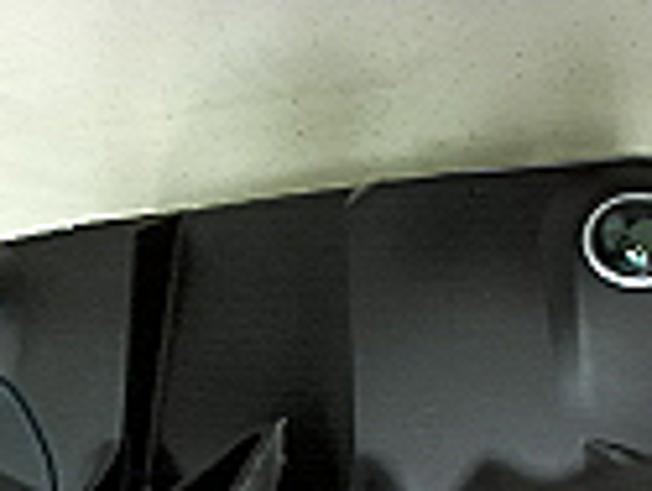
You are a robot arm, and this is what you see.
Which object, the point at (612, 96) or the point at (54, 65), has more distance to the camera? the point at (54, 65)
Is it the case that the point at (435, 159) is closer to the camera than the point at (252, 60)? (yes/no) yes
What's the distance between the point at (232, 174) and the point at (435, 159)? 29.4 centimetres
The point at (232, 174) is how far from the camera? 69.4 centimetres
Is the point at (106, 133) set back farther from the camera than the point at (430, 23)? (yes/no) yes
